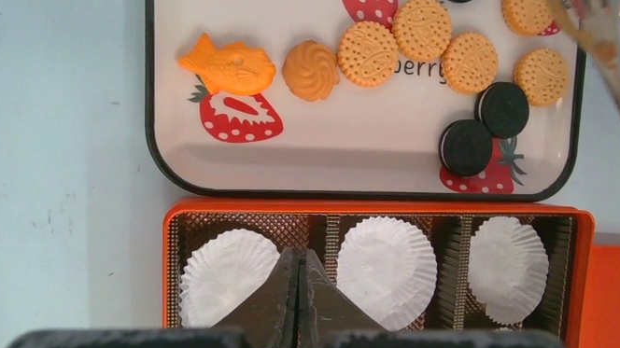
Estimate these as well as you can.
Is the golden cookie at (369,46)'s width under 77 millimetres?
Yes
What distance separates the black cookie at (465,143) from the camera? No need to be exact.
~323 millimetres
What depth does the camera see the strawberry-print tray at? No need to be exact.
~295 millimetres
